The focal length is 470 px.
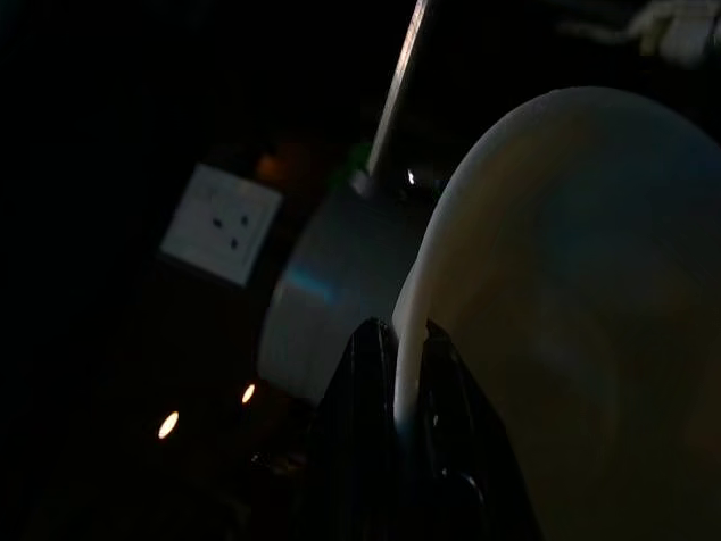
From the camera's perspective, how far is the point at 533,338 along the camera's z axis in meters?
0.139

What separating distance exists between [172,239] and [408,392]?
0.357 metres

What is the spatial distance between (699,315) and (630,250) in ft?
0.090

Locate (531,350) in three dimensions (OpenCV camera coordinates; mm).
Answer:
(51, 24, 139)

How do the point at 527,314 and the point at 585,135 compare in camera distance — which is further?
the point at 527,314

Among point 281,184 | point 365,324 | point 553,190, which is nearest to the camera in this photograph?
point 365,324

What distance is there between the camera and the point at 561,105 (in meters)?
0.087

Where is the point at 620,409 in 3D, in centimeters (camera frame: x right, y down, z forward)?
(8.1, 4.4, 14.3)

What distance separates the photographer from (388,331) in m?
0.083

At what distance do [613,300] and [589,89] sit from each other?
7.6cm

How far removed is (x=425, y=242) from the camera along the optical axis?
77mm

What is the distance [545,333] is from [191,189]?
1.095 feet

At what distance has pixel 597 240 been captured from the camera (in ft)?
0.440

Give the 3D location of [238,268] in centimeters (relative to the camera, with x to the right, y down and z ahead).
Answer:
(-9.9, -0.2, 37.6)

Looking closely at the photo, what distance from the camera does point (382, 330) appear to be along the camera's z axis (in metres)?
0.083

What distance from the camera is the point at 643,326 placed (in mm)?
142

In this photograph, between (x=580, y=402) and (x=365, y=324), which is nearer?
(x=365, y=324)

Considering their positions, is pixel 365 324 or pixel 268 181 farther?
pixel 268 181

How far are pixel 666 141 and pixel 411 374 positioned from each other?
0.087 m

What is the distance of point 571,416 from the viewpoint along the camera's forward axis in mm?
140

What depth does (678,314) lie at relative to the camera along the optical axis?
0.447 feet

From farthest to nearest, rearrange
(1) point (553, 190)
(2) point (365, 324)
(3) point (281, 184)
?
1. (3) point (281, 184)
2. (1) point (553, 190)
3. (2) point (365, 324)
